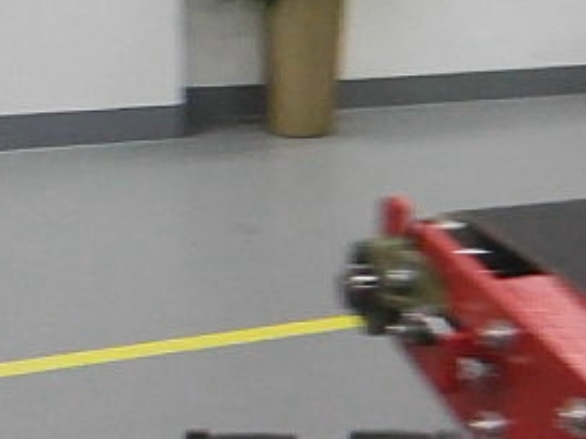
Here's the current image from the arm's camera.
Q: Check whether the distance from the camera to the spot at (457,381) exceeds 1 meter.
A: nope
Q: closer to camera: the spot at (446,366) or the spot at (197,314)?
A: It's the spot at (446,366).
Q: The spot at (565,303) from the spot at (197,314), distance?
A: Just about 1.67 meters.
Q: Quick one: depth of the spot at (565,303)?
A: Roughly 0.60 meters from the viewpoint.
Q: Please report the distance between the lens and the spot at (145,290).
A: Estimated at 2.34 meters.
Q: What's the distance to the spot at (124,427) from the camera position?
A: 1.82 meters, roughly.
